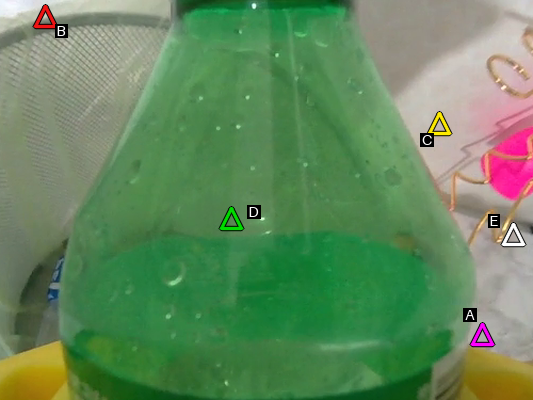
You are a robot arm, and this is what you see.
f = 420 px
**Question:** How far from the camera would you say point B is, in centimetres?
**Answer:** About 23.7 cm.

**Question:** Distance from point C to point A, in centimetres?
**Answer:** About 32.9 cm.

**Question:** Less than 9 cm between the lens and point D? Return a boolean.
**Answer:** True

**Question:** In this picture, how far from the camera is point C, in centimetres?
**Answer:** About 59.5 cm.

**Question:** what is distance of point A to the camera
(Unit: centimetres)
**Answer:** About 63.2 cm.

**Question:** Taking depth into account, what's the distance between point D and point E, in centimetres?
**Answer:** About 86.4 cm.

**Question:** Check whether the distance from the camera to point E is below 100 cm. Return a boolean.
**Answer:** True

